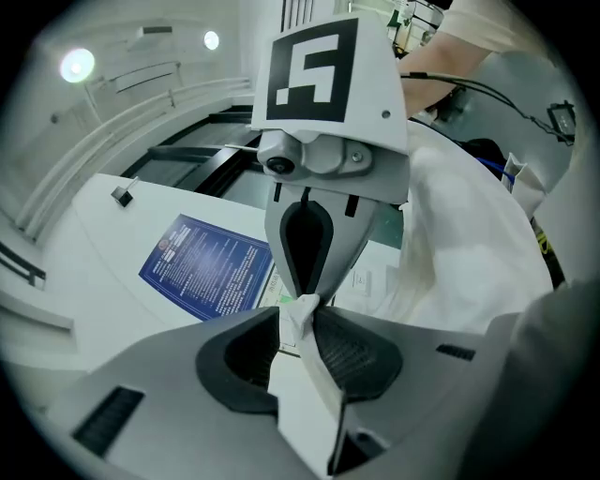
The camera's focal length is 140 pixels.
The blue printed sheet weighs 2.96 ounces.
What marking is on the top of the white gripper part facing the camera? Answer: A black and white square fiducial marker
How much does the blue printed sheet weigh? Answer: 2.96 ounces
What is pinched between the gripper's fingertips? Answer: The gripper is pinching a piece of white fabric-like material.
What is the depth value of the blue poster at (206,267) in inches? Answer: 16.0 inches.
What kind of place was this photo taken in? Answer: An indoor room with white walls
